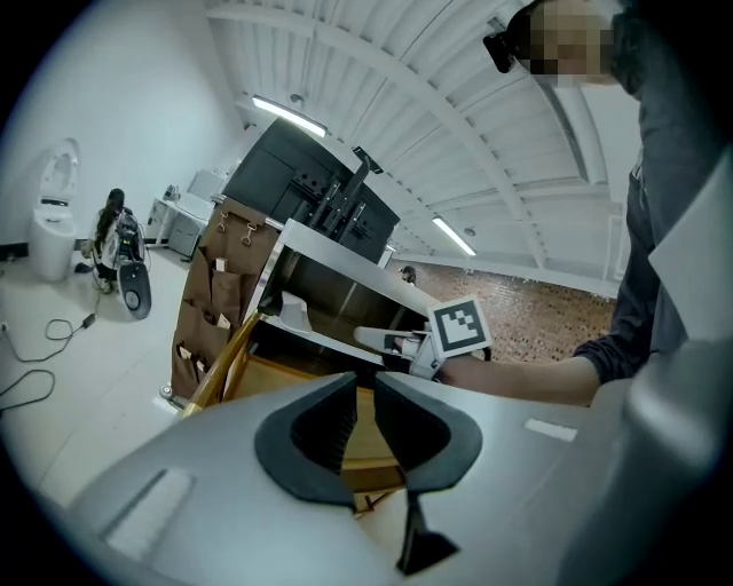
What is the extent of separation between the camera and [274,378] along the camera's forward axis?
43.1 centimetres

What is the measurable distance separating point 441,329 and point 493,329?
3.38 meters

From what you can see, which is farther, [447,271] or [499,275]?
[447,271]

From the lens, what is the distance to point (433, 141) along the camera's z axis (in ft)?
5.43

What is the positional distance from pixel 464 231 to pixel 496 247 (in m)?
1.06

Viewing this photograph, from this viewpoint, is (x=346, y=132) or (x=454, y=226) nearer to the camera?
(x=346, y=132)

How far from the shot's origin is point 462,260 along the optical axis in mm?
3767

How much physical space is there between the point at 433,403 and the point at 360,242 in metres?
1.25

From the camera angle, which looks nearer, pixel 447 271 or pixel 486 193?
pixel 486 193

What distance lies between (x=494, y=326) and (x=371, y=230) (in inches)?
115.06

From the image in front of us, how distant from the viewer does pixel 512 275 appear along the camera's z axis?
107.72 inches

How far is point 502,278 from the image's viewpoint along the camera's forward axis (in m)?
2.90

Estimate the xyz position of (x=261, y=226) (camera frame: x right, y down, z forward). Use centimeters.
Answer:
(-31.1, -19.4, 44.8)

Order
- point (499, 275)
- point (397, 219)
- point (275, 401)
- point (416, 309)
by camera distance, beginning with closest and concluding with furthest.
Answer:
point (275, 401) → point (416, 309) → point (397, 219) → point (499, 275)

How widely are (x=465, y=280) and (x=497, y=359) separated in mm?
1801

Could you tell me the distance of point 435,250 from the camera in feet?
14.21

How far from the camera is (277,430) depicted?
49 millimetres

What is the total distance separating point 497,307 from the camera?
9.098ft

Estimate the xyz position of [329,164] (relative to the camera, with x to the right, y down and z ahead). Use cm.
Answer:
(-23.9, -81.3, 94.4)

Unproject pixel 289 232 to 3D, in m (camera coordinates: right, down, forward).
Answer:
(-0.224, -0.170, 0.461)

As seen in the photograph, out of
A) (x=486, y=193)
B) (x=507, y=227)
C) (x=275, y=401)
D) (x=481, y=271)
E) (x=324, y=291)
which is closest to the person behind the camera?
(x=275, y=401)

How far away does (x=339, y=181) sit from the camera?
1.01 m

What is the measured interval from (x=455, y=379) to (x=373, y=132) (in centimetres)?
288.6
